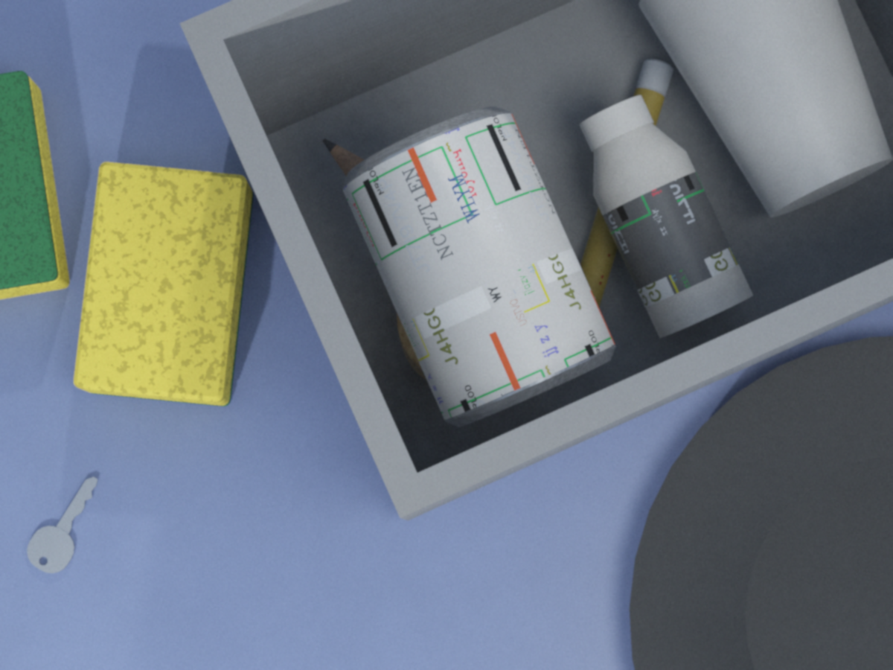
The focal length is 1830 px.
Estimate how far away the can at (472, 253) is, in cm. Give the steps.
True size ≈ 10.9 cm
Endpoints: (418, 132), (535, 394)
Apparent size = √((535 - 418)² + (394 - 132)²) = 287 px
Depth = focal length × true size / apparent size = 1830 × 10.9 / 287 = 69.5 cm
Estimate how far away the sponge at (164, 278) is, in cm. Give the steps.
True size ≈ 10.2 cm
Endpoints: (151, 399), (176, 169)
Apparent size = √((176 - 151)² + (399 - 169)²) = 231 px
Depth = focal length × true size / apparent size = 1830 × 10.2 / 231 = 80.8 cm
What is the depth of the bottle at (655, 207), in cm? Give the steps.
True size ≈ 10.0 cm
Endpoints: (609, 107), (706, 317)
Apparent size = √((706 - 609)² + (317 - 107)²) = 231 px
Depth = focal length × true size / apparent size = 1830 × 10.0 / 231 = 79.2 cm
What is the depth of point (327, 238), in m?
0.84
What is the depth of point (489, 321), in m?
0.69
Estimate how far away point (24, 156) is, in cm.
81.3
